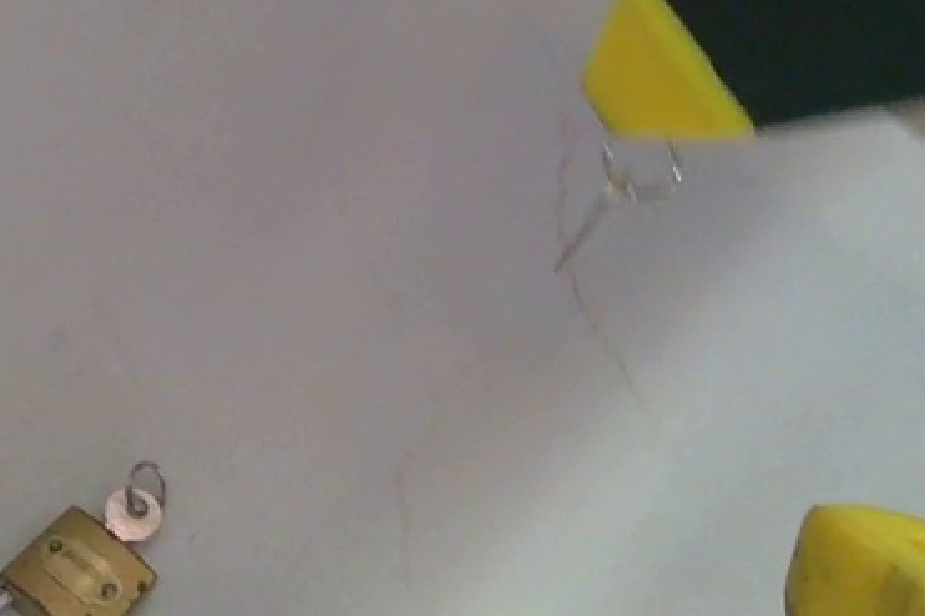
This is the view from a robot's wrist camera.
Q: Relative to the gripper, how far over to the left or right is the brass padlock seen at (x=78, y=579) (centimeters)?
A: I'd say 6.2 cm left.
Q: Is the key seen at (x=130, y=510) within a radius of 30 cm around the gripper fingertips?
A: Yes.
Q: What's the range from the camera to the brass padlock seen at (x=78, y=579) (centimeters)?
A: It's about 23.6 cm away.
Q: Homework: in the wrist camera image, how far above or below the gripper axis is the brass padlock seen at (x=78, y=579) (centimeters)?
A: That's 11.4 cm down, gripper frame.
